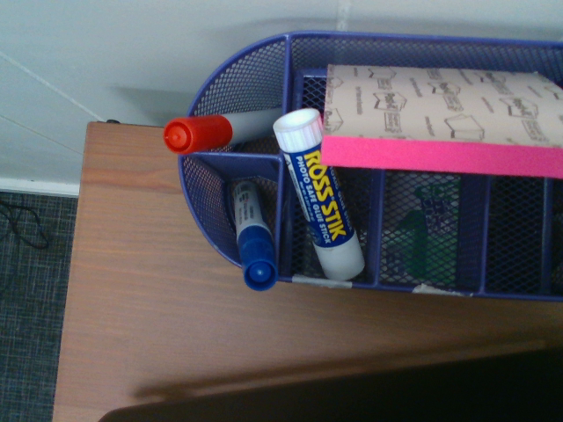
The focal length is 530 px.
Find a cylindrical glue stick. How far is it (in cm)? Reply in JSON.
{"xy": [297, 131], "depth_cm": 21.2}
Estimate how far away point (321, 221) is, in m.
0.236
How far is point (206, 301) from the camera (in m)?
0.342
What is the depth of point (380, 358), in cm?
33.5
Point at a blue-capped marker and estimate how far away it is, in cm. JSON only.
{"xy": [255, 242], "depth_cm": 22.4}
